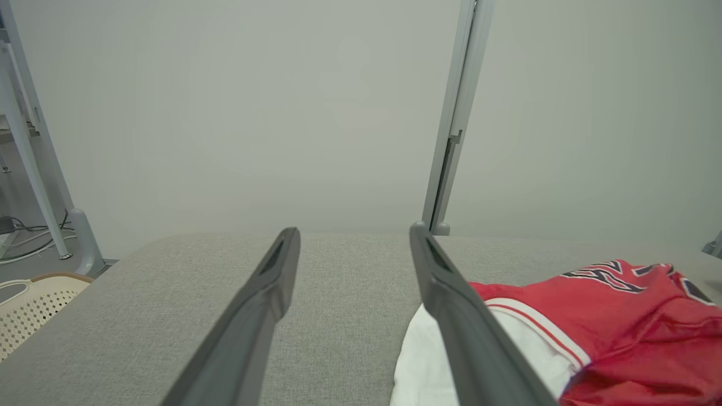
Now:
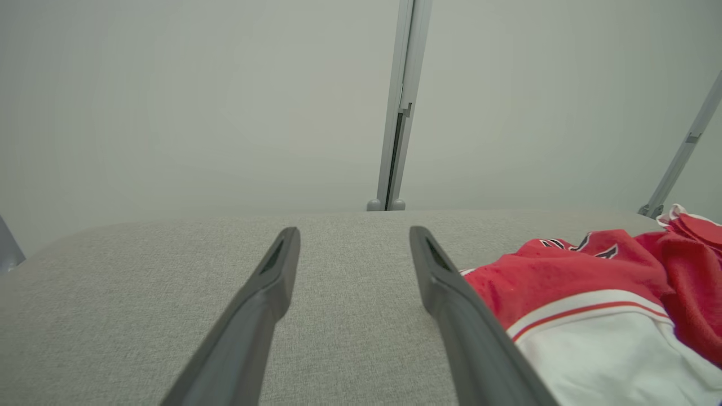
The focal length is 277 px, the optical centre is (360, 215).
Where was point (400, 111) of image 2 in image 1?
[450, 137]
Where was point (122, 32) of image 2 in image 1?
[206, 65]
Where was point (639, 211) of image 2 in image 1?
[704, 248]
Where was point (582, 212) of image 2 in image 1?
[642, 249]
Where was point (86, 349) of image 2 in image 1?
[185, 346]
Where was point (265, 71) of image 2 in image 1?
[326, 100]
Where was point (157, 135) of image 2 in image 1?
[227, 154]
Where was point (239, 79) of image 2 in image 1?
[302, 106]
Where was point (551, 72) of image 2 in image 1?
[608, 102]
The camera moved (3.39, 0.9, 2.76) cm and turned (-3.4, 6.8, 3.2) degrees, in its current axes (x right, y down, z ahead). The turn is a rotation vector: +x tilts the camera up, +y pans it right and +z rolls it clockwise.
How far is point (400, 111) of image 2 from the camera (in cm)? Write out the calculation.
Same point in image 1: (450, 137)
Lens distortion: small
With the camera's turn undone = (450, 137) rotated by (3.4, -6.8, -3.2) degrees = (411, 118)
Parallax in x = 411 - 400 = 11 px
Pixels from centre = 411 - 360 = 51 px
Depth = (focal length * move right - pixels from centre * move ahead) / parallax = (277 * 3.39 - 51 * 2.76) / 11 = (939.03 - 140.76) / 11 = 798.27 / 11 = 72.6 cm
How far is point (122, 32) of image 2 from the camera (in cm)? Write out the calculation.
Same point in image 1: (206, 65)
Lens distortion: too large to triangulate
Estimated depth: about 52.1 cm
